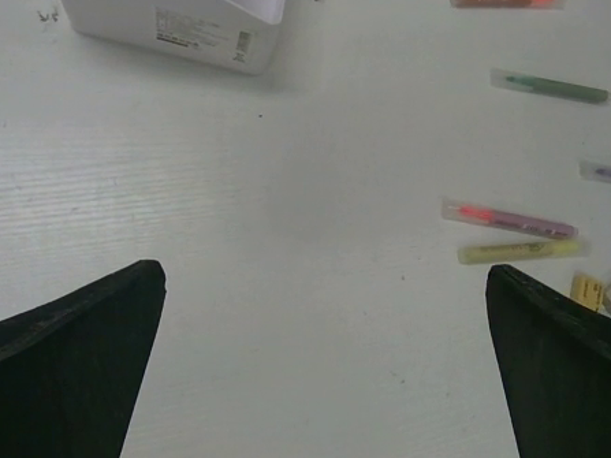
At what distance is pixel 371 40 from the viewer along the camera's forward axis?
431 mm

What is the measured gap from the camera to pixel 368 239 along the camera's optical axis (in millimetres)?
393

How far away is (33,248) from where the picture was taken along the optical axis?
1.142ft

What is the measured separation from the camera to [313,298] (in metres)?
0.375

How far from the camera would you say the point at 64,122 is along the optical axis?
36.9 cm

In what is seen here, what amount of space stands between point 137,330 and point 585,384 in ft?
0.331

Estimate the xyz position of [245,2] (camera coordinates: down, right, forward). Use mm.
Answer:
(-175, -46, 410)

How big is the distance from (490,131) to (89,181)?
0.309 metres

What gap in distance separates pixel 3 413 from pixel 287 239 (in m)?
0.299

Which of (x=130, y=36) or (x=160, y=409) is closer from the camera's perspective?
(x=160, y=409)

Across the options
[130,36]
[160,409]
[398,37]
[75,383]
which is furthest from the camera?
[398,37]

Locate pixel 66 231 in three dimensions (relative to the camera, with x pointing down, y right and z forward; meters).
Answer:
(0.002, -0.153, 0.354)

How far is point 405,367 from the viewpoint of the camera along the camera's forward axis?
0.377 metres

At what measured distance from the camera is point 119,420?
0.417 ft

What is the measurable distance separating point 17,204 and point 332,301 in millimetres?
216

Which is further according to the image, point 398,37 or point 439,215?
point 398,37

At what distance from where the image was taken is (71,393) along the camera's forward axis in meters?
0.105

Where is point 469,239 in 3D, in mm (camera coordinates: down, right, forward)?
(9, 128, 409)

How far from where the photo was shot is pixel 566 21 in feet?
1.569

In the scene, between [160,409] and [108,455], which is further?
[160,409]

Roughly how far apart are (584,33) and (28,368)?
1.765ft

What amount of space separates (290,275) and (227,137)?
0.359ft

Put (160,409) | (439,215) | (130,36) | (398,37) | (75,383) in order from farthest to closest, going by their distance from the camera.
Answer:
(398,37)
(439,215)
(130,36)
(160,409)
(75,383)
